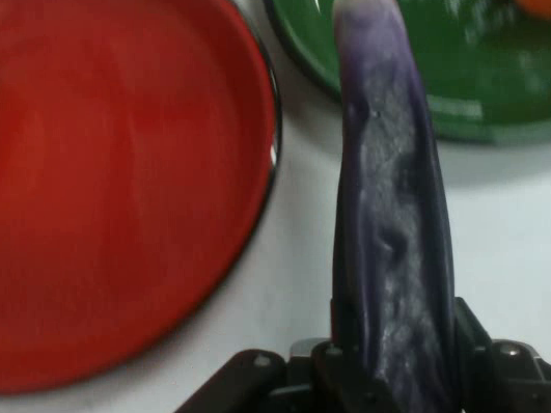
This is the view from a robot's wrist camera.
1. How far from the camera would you say the point at <352, 313> is (cm)?
around 16.3cm
2. Find the distance between the point at <520, 217> and the camera. [cm]
around 29.6cm
3. Let me know the depth of the point at <352, 69>. [cm]
around 18.8cm
4. Which is at a greater distance from the camera, the point at <396, 329> or the point at <98, 204>?
the point at <98, 204>
5. Depth of the point at <208, 332> from the viewer (cm)?
around 29.6cm
6. What is the distance between the point at <352, 313> and the point at <98, 204>, measured point to point (cm)?
around 19.0cm
7. The point at <263, 269> is how far from the camera (cm)?
around 30.3cm
